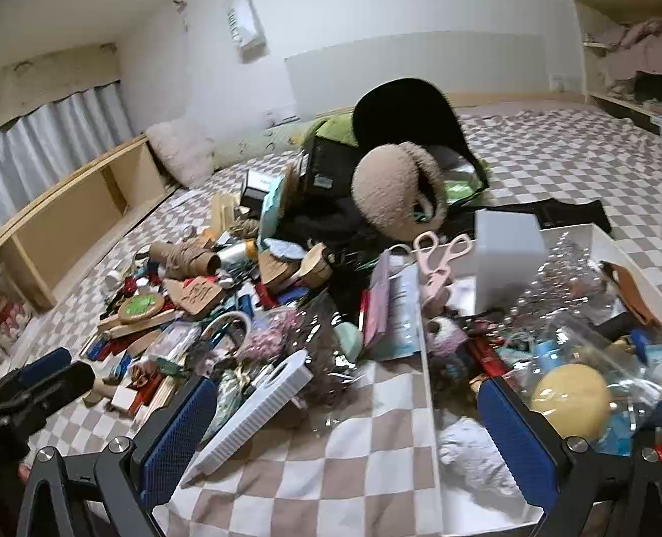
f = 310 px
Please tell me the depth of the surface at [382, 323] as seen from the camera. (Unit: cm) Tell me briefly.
About 27.7 cm.
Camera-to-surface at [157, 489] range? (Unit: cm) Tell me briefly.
Around 5.9 cm.
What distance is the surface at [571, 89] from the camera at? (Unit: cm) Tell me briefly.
94.9 cm from the camera.
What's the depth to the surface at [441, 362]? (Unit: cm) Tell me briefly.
Maybe 23.1 cm.
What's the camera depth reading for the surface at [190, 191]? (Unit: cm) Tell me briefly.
The depth is 110.3 cm.
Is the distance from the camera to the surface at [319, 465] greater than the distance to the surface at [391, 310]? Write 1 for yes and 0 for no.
0
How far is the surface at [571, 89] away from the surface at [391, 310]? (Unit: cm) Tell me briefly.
approx 154.8 cm
